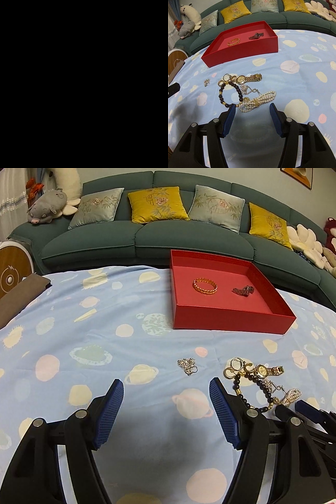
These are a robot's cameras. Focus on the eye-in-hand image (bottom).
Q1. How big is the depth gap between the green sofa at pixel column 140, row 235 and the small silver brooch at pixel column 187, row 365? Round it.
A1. Approx. 0.54 metres

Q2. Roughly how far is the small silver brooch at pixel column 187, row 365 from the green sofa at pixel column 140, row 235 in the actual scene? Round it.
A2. Approx. 0.83 metres

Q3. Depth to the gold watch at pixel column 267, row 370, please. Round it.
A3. Approx. 0.21 metres

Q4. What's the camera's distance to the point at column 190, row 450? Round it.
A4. Approx. 0.14 metres

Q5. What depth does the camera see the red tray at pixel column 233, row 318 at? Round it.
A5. Approx. 0.24 metres

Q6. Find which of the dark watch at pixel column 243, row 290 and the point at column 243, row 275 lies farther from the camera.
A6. The point at column 243, row 275

